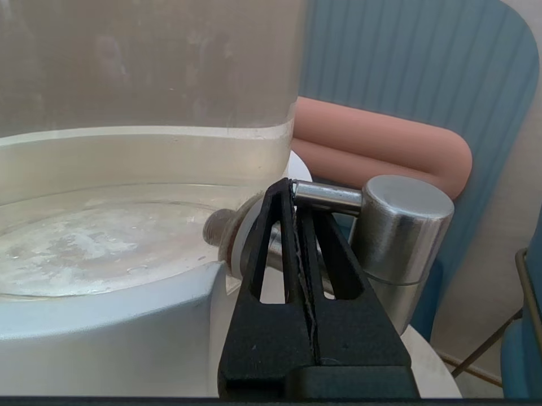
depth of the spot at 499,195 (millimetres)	945
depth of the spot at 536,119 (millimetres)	832
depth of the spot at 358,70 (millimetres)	957
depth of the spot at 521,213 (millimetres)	948
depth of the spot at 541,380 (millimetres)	688
